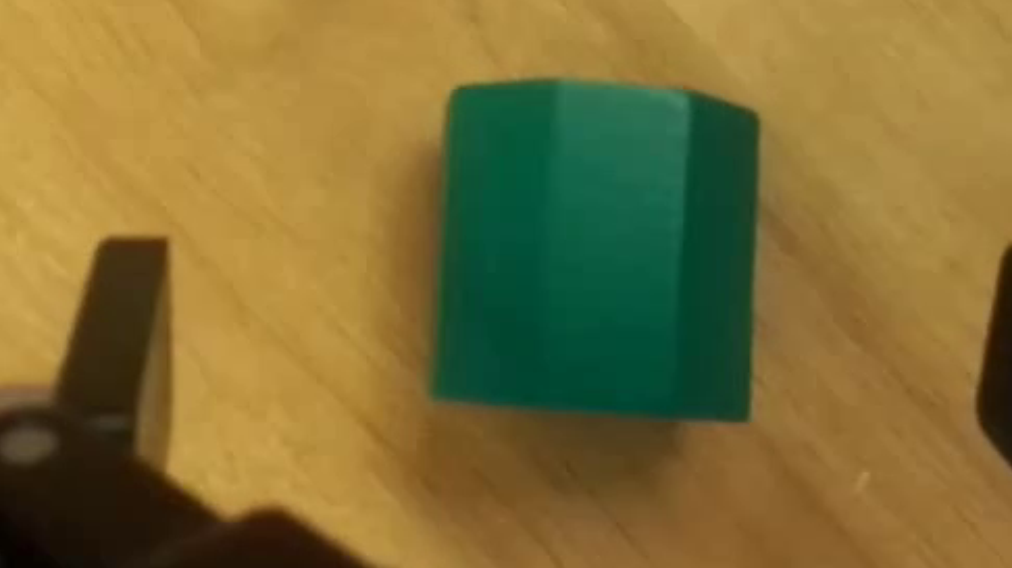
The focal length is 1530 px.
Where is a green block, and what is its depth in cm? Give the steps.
Position in the image: (602, 171)
Endpoints: (590, 410), (606, 84)
Span in the image = √((606 - 590)² + (410 - 84)²) = 326 px
Physical span ≈ 3.6 cm
Depth = focal length · physical span / span in the image = 1530 · 3.6 / 326 = 16.9 cm
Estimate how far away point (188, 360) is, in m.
0.206
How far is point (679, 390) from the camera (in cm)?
16.8
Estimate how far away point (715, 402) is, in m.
0.173
